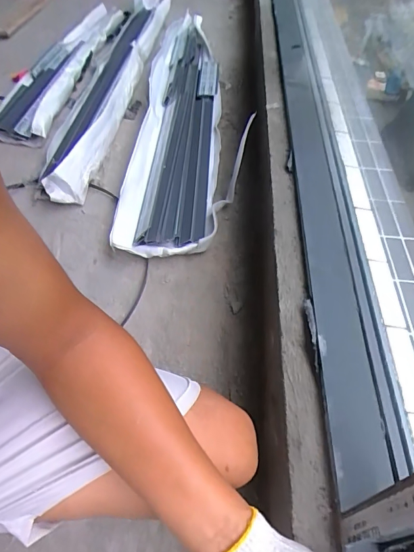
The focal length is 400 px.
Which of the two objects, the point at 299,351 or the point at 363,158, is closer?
the point at 299,351

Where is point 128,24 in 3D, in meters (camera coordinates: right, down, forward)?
(-0.435, -1.398, 2.215)

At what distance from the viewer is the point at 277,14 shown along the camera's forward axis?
188.6 cm

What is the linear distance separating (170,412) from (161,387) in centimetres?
2.7

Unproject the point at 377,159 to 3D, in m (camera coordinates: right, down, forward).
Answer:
(0.602, -0.413, 1.408)

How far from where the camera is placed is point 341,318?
2.263 ft

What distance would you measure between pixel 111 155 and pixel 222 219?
0.521m

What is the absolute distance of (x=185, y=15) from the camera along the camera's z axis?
2010mm

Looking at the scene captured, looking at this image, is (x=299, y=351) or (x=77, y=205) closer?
(x=299, y=351)

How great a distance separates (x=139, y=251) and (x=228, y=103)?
86.7 centimetres

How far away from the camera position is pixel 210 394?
0.527 metres

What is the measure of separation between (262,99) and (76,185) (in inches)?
24.97

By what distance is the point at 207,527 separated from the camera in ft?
1.193

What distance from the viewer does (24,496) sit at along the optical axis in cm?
42.5

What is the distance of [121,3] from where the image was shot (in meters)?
2.430

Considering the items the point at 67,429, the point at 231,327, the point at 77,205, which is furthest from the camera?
the point at 77,205

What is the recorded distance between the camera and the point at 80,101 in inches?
61.10

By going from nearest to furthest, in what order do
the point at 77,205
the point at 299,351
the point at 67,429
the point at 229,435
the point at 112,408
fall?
the point at 112,408 < the point at 67,429 < the point at 229,435 < the point at 299,351 < the point at 77,205

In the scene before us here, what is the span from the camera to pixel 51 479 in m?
0.430

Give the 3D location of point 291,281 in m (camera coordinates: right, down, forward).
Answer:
(0.159, 0.010, 0.751)

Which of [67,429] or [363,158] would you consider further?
[363,158]

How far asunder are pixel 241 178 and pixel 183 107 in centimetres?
45.4

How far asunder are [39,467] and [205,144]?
124.1 centimetres
